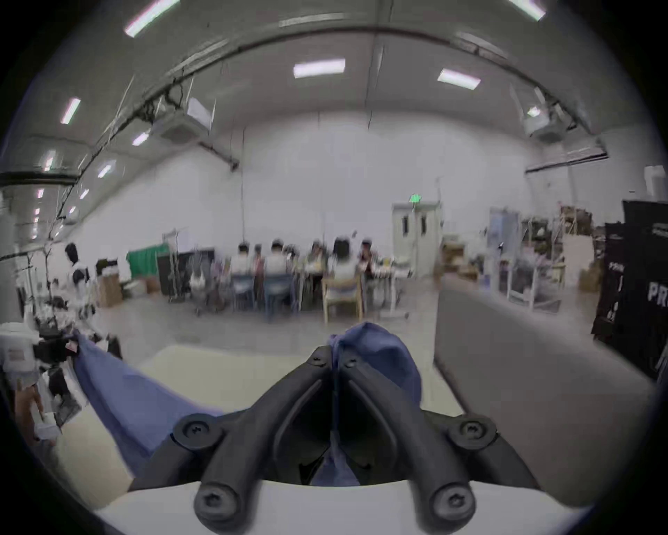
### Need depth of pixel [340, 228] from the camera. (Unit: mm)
5951 millimetres.

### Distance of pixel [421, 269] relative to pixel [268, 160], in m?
6.200 metres.

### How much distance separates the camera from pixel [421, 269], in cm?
609.4 centimetres.

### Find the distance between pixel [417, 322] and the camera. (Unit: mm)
2972 millimetres.

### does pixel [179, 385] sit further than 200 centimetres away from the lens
No.

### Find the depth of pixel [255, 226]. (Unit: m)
5.998 metres.

